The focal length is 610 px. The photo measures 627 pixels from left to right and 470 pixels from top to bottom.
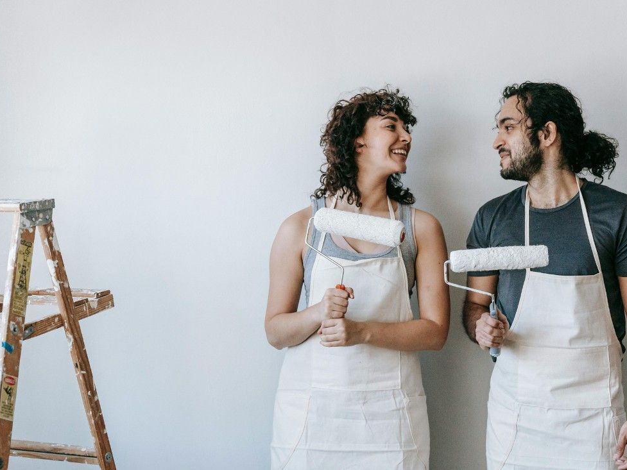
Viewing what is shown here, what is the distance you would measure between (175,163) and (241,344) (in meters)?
0.65

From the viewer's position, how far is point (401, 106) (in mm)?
1781

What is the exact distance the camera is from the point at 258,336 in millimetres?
2038

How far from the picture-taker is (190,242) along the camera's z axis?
205cm

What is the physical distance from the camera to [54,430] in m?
2.14

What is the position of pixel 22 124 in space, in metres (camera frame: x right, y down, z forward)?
(-1.00, -0.38, 2.10)

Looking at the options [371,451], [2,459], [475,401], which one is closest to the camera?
[2,459]

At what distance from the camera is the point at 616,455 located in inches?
57.4

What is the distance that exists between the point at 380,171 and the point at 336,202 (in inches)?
6.4

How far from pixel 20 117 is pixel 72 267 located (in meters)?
0.54

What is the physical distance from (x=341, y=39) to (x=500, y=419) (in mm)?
1245

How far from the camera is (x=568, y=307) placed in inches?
59.4

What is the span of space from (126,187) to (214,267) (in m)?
0.40

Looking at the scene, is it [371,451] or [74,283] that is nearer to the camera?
[371,451]

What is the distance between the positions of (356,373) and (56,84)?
1.40m

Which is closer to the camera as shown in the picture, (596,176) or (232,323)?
(596,176)

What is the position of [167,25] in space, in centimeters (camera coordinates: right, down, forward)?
(-49, -70, 203)

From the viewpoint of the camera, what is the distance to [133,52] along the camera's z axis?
2.05 m

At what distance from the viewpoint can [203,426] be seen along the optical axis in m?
2.07

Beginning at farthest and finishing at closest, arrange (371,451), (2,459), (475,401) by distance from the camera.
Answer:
(475,401)
(371,451)
(2,459)

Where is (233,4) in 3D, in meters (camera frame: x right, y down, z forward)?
(-0.26, -0.76, 2.00)

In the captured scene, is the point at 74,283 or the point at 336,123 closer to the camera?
the point at 336,123

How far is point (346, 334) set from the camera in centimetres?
151
